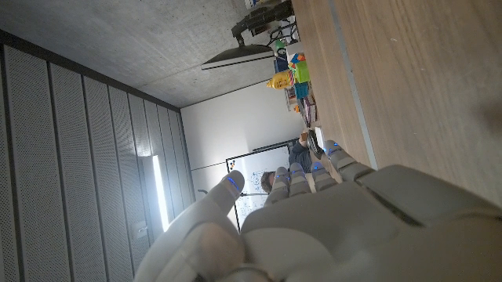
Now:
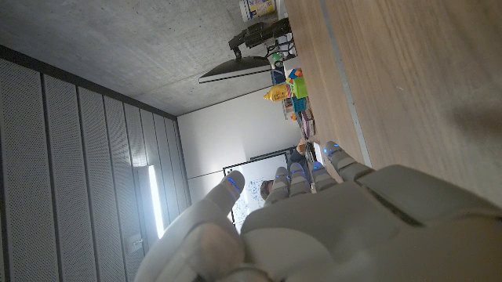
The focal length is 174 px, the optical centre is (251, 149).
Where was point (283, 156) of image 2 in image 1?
[285, 148]
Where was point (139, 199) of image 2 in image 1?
[143, 188]
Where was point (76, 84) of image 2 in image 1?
[81, 73]
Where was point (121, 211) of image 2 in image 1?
[127, 199]
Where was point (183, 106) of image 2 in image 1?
[187, 97]
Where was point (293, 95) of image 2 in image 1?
[296, 80]
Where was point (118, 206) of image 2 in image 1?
[123, 194]
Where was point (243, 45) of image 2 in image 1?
[246, 31]
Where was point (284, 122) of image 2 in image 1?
[287, 114]
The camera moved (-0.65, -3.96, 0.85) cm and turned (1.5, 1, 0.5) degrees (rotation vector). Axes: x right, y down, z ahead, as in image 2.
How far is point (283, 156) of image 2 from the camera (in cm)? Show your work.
Same point in image 1: (285, 148)
Lens distortion: small
With the camera's turn undone = (285, 148) rotated by (-1.5, -1, -0.5) degrees = (282, 152)
Shift in y = 152 − 156 = -4 px, too small to triangulate
Depth ≈ 200.4 cm
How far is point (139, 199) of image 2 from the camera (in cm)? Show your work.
Same point in image 1: (143, 188)
Lens distortion: small
With the camera's turn undone = (143, 188) rotated by (-1.5, -1, -0.5) degrees = (138, 194)
Shift in y = 194 − 199 = -5 px, too small to triangulate
Depth ≈ 170.1 cm
